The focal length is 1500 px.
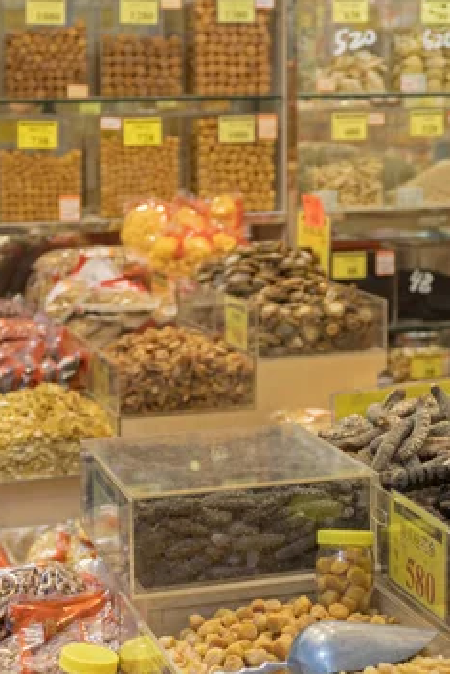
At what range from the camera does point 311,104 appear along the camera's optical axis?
5865 millimetres

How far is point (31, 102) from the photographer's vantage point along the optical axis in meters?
5.55

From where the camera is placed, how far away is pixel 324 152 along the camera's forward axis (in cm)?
592

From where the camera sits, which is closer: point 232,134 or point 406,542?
point 406,542

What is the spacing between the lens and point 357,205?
5.95 meters

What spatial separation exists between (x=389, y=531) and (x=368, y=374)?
67.5 inches

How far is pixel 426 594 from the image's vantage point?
210 centimetres

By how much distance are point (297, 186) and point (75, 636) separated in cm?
366

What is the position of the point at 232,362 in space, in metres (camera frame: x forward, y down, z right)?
(3.73, 0.06, 0.02)

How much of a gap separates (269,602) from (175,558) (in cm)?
15

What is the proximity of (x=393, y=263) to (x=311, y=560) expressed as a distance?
3781 millimetres

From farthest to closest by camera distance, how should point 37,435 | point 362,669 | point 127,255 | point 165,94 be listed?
point 165,94 → point 127,255 → point 37,435 → point 362,669

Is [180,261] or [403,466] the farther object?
[180,261]

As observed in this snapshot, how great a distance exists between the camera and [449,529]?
2.04 meters

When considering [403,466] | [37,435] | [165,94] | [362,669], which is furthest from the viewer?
[165,94]

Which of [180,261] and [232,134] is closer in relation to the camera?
[180,261]

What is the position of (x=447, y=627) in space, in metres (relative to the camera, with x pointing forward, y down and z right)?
(2.04, 0.40, 0.30)

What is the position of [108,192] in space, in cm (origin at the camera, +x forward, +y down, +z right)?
(564, -54, -44)

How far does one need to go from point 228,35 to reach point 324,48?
41cm

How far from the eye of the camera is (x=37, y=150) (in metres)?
5.58

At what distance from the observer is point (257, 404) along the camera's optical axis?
3.78 metres

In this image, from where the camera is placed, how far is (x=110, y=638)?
2.32 m

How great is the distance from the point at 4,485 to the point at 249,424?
2.10ft
